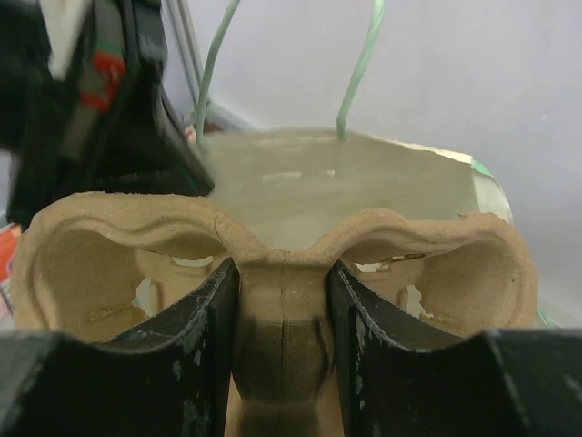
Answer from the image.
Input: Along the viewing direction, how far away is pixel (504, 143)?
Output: Somewhere near 0.363 metres.
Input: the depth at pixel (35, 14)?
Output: Looks like 0.113 metres.
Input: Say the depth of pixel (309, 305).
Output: Roughly 0.121 metres from the viewpoint.
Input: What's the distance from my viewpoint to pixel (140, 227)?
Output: Estimated at 0.127 metres.
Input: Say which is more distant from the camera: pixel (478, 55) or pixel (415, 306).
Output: That would be pixel (478, 55).
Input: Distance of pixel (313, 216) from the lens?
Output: I'd estimate 0.229 metres.
